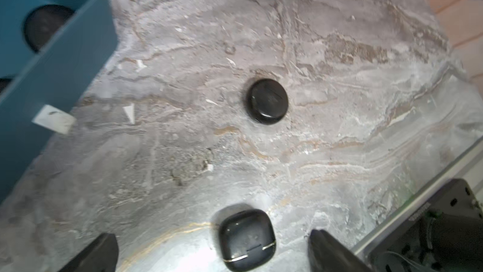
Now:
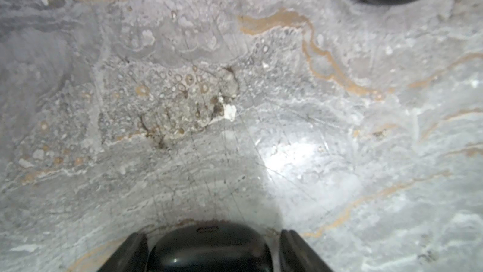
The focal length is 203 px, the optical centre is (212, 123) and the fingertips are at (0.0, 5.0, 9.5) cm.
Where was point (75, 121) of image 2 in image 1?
[140, 174]
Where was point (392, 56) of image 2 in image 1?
[273, 142]
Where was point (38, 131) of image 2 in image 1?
[121, 179]
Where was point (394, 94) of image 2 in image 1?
[276, 157]
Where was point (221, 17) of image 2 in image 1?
[205, 128]
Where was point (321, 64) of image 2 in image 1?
[246, 146]
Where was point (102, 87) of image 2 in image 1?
[154, 157]
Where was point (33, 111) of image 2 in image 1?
[120, 169]
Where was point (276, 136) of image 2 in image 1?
[231, 177]
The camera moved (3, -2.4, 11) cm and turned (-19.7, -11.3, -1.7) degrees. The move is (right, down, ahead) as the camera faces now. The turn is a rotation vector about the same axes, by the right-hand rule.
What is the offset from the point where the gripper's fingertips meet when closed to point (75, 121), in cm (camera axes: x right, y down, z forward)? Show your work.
Same point in image 1: (140, 174)
Lens distortion: small
Without the rotation = (140, 174) rotated by (19.7, 11.3, 1.7) degrees = (184, 101)
Parallax in x = 184 - 75 = 109 px
Pixels from centre = 184 - 212 = -28 px
Depth = (focal length * move right - pixels from centre * move ahead) / parallax = (203 * 3 - (-28) * 11) / 109 = (609 - (-308)) / 109 = 917 / 109 = 8.4 cm
Right of the camera = (x - centre x) * depth / focal length = (75 - 212) * 8.4 / 203 = -5.7 cm
Down from the camera = (y - centre y) * depth / focal length = (121 - 123) * 8.4 / 203 = -0.1 cm
Offset = (right, down, depth) - fingertips = (-5.7, -0.1, 8.4) - (0.0, 5.0, 9.5) = (-5.7, -5.1, -1.1) cm
Is that point where the fingertips would close? no
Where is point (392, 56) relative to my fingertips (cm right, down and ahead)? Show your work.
Same point in image 1: (273, 142)
Lens distortion: small
Without the rotation = (273, 142) rotated by (19.7, 11.3, 1.7) degrees = (323, 72)
Parallax in x = 323 - 392 = -69 px
Pixels from centre = 323 - 212 = 111 px
Depth = (focal length * move right - pixels from centre * move ahead) / parallax = (203 * 3 - 111 * 11) / (-69) = (609 - 1221) / (-69) = -612 / (-69) = 8.9 cm
Right of the camera ~ 7.9 cm
Down from the camera ~ -2.7 cm
Offset = (right, down, depth) - fingertips = (7.9, -2.7, 8.9) - (0.0, 5.0, 9.5) = (7.9, -7.7, -0.6) cm
Is that point where the fingertips would close? no
